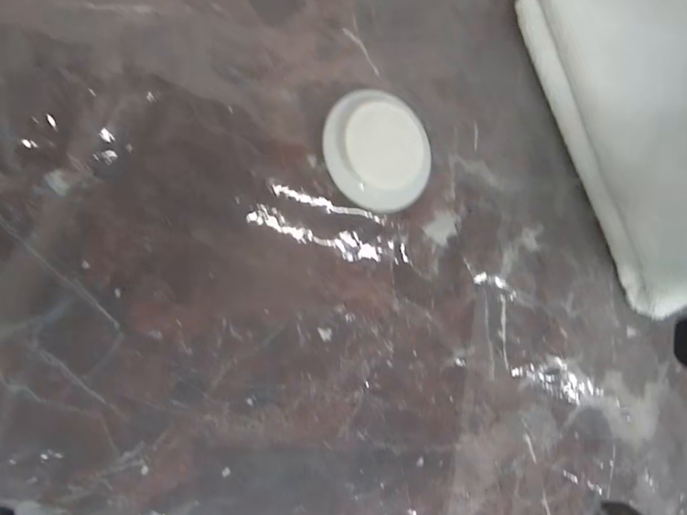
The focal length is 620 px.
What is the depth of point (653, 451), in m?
0.304
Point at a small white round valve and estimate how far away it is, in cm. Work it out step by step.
Pixel: (376, 140)
Opposite edges: (376, 90), (376, 211)
Apparent span = 211 - 90 = 121 px
Actual span ~ 5.4 cm
Distance from the camera = focal length * actual span / apparent span = 620 * 5.4 / 121 = 27.7 cm
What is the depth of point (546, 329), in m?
0.301
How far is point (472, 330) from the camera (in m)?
0.287
